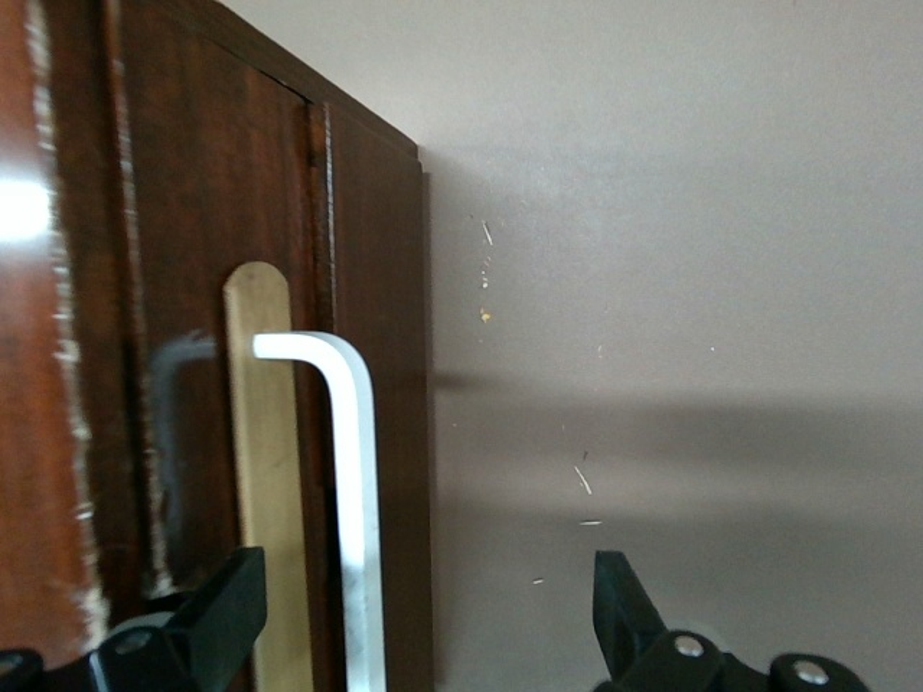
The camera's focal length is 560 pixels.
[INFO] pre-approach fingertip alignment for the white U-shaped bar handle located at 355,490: left 2.1 cm; up 2.3 cm
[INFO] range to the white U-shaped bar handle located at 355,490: 15.8 cm
